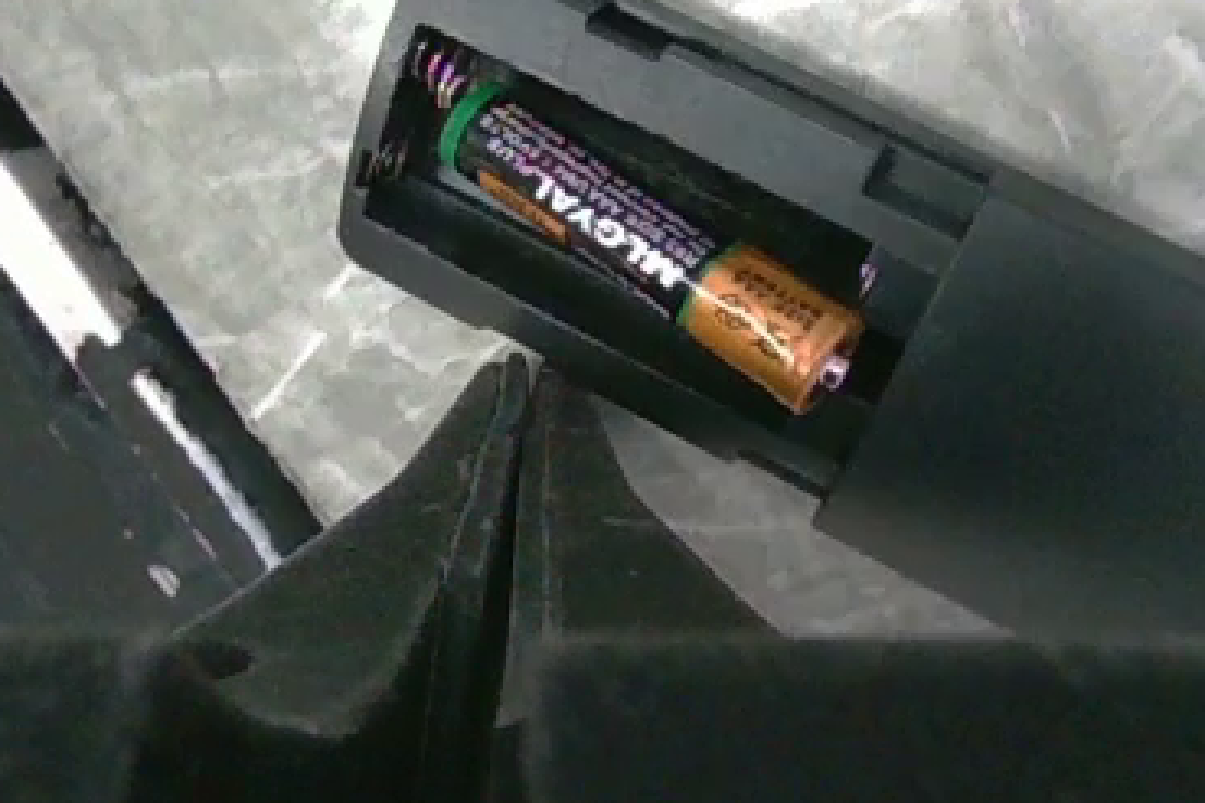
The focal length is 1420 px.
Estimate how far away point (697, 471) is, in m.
0.149
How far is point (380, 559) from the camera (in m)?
0.091
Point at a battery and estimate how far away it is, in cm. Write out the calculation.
Pixel: (746, 308)
Opposite edges: (449, 110), (846, 374)
Size in the image = √((846 - 449)² + (374 - 110)²) = 477 px
Real size ≈ 4.5 cm
Distance = focal length · real size / size in the image = 1420 · 4.5 / 477 = 13.4 cm
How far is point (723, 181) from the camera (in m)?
0.134
